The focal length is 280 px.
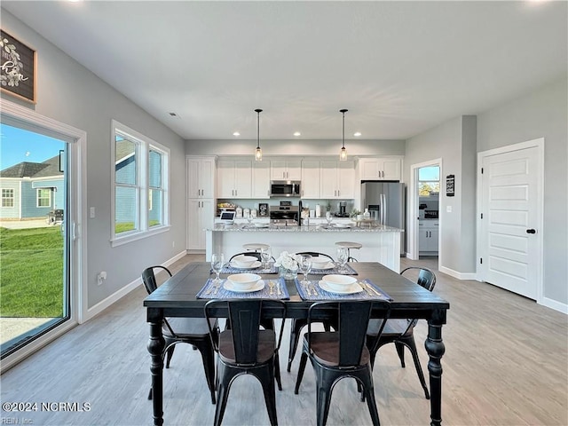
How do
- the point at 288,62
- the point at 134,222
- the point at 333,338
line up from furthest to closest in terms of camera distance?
the point at 134,222, the point at 288,62, the point at 333,338

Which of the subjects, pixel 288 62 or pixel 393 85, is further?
pixel 393 85

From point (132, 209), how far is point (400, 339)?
4.00 meters

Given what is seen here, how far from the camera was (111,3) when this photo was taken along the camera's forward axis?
202cm

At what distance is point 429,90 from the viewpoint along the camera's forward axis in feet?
11.7

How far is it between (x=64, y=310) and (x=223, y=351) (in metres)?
2.28

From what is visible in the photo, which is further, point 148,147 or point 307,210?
point 307,210

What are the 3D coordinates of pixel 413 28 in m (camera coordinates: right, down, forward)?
(1.07, -1.53, 2.30)

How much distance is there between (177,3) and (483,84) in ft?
11.5

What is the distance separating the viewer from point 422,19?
220cm

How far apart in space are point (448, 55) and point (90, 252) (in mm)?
4231

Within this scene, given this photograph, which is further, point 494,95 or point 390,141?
point 390,141

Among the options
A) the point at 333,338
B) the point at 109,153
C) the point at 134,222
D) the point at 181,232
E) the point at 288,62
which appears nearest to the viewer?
the point at 333,338

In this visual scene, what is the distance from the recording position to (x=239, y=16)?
2162 mm

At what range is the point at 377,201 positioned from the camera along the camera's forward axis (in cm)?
625

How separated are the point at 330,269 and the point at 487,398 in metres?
1.30

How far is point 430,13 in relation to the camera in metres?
2.12

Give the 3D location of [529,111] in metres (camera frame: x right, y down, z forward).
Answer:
(3.22, -1.33, 3.64)

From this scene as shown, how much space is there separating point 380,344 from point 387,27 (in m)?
2.44

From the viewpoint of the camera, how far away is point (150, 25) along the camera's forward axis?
226cm

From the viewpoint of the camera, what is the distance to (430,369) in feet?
5.12

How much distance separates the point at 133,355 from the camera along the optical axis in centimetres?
232

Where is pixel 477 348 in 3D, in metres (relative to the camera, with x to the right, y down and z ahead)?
(1.71, 1.20, 2.45)
